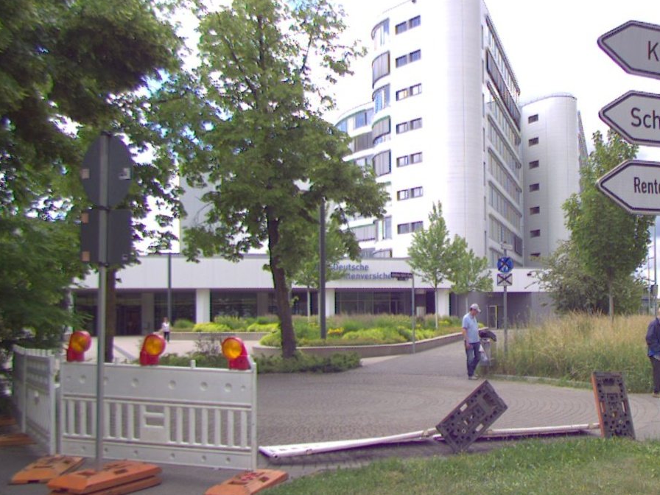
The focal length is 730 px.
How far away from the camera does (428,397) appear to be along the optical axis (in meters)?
13.2

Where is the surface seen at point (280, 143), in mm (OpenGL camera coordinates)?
(-1258, 2690, -20467)

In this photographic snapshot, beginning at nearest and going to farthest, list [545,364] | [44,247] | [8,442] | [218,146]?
[8,442], [545,364], [44,247], [218,146]

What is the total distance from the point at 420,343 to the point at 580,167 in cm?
949

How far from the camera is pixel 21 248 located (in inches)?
447

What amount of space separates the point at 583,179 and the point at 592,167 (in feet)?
1.73

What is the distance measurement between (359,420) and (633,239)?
52.4ft

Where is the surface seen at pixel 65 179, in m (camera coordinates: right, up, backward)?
(-5.89, 1.45, -17.81)

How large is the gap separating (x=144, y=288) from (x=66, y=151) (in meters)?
46.1

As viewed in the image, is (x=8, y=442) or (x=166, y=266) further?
(x=166, y=266)

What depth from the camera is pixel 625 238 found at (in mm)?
21877

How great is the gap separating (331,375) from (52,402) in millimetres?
11033

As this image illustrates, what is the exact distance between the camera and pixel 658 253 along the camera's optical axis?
129 feet

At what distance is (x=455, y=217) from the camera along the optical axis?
6820cm

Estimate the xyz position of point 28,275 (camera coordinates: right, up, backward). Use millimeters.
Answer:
(-5025, -490, -13266)

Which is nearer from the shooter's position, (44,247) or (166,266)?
(44,247)

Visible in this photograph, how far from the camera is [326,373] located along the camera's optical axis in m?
18.7

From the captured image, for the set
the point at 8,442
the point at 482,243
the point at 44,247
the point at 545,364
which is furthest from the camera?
the point at 482,243

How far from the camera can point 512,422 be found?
9793 millimetres

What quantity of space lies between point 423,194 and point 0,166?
196 ft

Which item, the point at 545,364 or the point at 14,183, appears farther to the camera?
the point at 545,364

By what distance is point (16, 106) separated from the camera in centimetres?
1004

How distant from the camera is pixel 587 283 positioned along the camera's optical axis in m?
38.8
